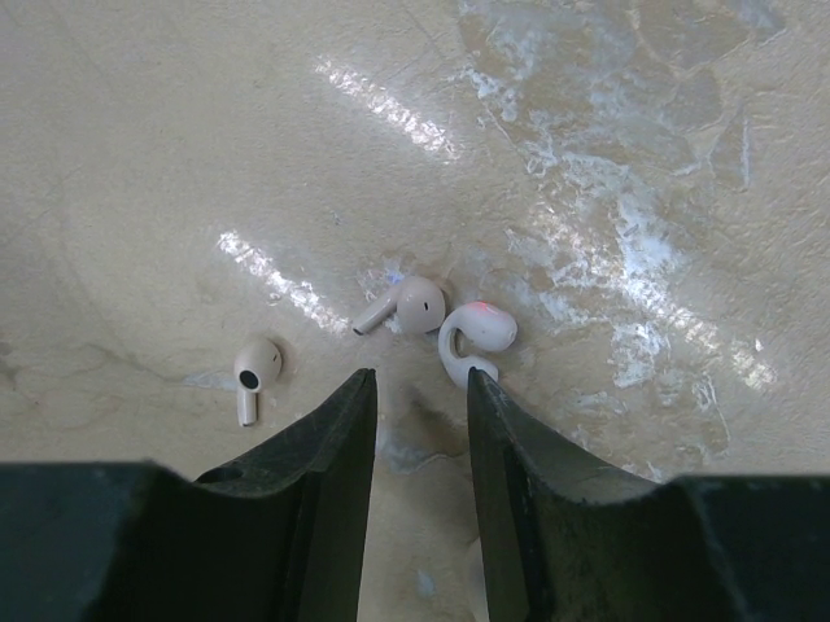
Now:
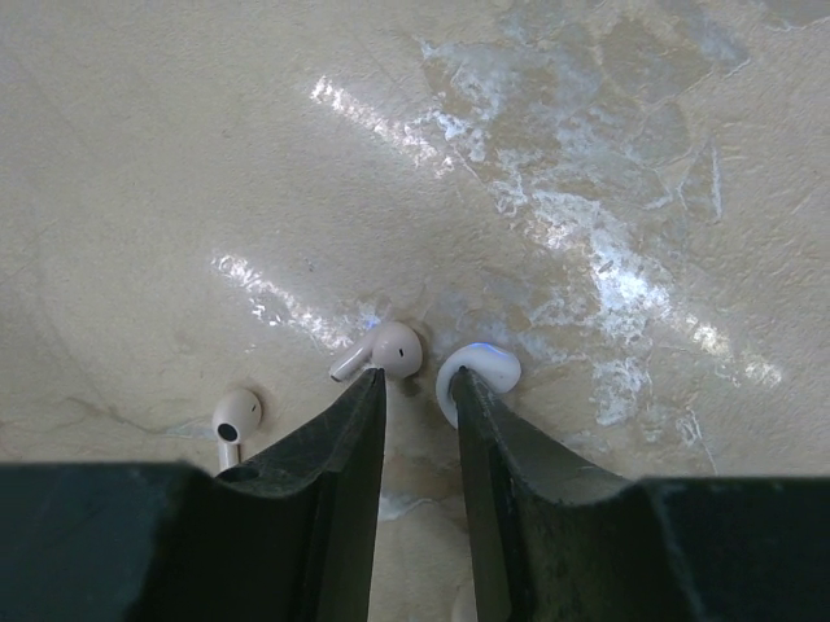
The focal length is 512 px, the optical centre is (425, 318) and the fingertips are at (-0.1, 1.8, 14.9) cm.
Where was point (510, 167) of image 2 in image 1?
[541, 128]
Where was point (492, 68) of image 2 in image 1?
[528, 28]
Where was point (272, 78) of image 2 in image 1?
[306, 29]
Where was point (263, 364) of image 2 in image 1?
[285, 316]
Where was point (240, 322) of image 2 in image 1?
[263, 273]
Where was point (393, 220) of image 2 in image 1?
[422, 177]
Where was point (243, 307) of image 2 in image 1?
[267, 259]
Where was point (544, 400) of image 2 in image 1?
[563, 360]
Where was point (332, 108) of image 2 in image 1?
[366, 61]
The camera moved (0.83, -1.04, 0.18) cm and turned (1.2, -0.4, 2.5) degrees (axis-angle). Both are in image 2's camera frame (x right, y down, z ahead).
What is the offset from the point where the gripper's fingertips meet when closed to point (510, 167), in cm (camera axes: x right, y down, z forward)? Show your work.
In image 1: (541, 128)
Lens distortion: small
Without the rotation = (541, 128) rotated by (-1.2, 0.4, -2.5) degrees = (536, 135)
Shift in y = 135 - 167 = -32 px
Pixels from centre = 135 - 318 = -183 px
Depth = (focal length * move down - pixels from centre * move ahead) / shift = (512 * (-1.04) - (-183) * 0.18) / (-32) = (-532.48 - (-32.94)) / (-32) = -499.54 / (-32) = 15.6 cm
Right of the camera = (x - centre x) * depth / focal length = (510 - 425) * 15.6 / 512 = 2.6 cm
Down from the camera = (y - centre y) * depth / focal length = (167 - 318) * 15.6 / 512 = -4.6 cm
Offset = (right, down, depth) - fingertips = (2.6, -4.6, 15.6) - (-0.1, 1.8, 14.9) = (2.7, -6.4, 0.7) cm
If I closed now, would that point be between the fingertips? no
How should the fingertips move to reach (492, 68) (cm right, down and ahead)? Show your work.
In image 1: (528, 28)
Lens distortion: small
Without the rotation = (528, 28) rotated by (-1.2, 0.4, -2.5) degrees = (518, 37)
Shift in y = 37 - 68 = -31 px
Pixels from centre = 37 - 318 = -281 px
Depth = (focal length * move down - pixels from centre * move ahead) / shift = (512 * (-1.04) - (-281) * 0.18) / (-31) = (-532.48 - (-50.58)) / (-31) = -481.9 / (-31) = 15.5 cm
Right of the camera = (x - centre x) * depth / focal length = (492 - 425) * 15.5 / 512 = 2.0 cm
Down from the camera = (y - centre y) * depth / focal length = (68 - 318) * 15.5 / 512 = -7.6 cm
Offset = (right, down, depth) - fingertips = (2.0, -7.6, 15.5) - (-0.1, 1.8, 14.9) = (2.1, -9.4, 0.6) cm
If I closed now, would that point be between the fingertips? no
